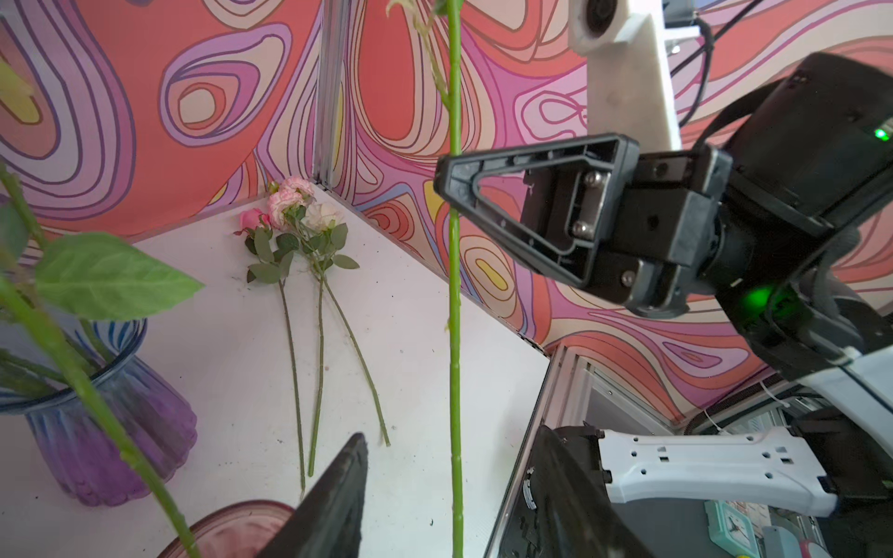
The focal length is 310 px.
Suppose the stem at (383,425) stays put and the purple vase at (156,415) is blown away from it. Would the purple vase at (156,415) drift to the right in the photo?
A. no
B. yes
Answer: A.
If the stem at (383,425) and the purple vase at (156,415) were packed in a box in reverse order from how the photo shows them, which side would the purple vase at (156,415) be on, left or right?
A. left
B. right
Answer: B.
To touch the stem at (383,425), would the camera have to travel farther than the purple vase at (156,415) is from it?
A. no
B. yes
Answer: B.
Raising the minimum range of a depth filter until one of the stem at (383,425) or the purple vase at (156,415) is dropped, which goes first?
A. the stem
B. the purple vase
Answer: B.
